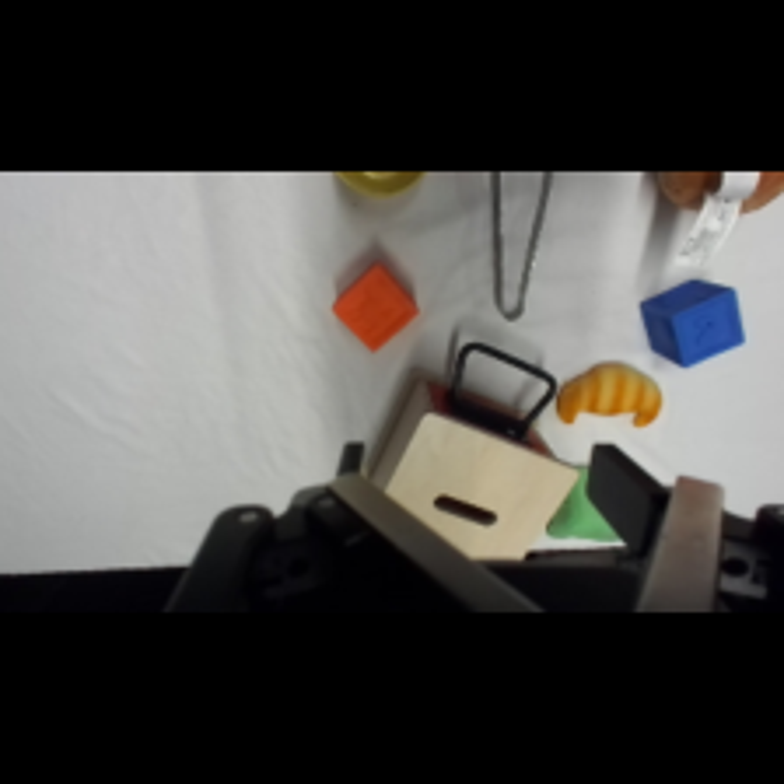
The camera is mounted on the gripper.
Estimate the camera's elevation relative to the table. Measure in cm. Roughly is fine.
The lens's height over the table is 43 cm.
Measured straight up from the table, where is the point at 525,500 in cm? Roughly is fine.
Measured up from the table, the point at 525,500 is at 11 cm.
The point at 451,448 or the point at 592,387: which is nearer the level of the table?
The one that's lower is the point at 592,387.
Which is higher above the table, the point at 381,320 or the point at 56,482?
Of the point at 381,320 and the point at 56,482, the point at 381,320 is higher.
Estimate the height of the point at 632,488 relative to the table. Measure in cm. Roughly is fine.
Measured up from the table, the point at 632,488 is at 33 cm.
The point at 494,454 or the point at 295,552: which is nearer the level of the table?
Of the point at 494,454 and the point at 295,552, the point at 494,454 is lower.
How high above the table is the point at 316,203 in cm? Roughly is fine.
The point at 316,203 is 0 cm above the table.
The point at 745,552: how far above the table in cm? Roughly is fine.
Relative to the table, the height of the point at 745,552 is 35 cm.
